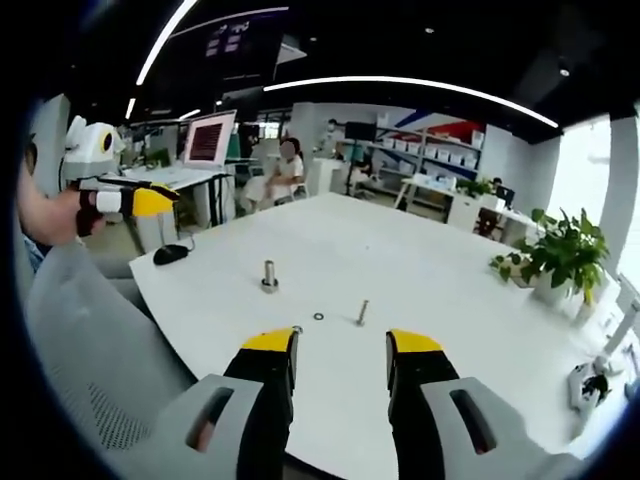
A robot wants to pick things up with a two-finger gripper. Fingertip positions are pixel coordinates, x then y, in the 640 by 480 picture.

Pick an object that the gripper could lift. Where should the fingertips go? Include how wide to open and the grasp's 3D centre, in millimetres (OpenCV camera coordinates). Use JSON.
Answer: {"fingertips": [[259, 275], [279, 274]], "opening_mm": 42, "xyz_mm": [-133, 72, 412]}

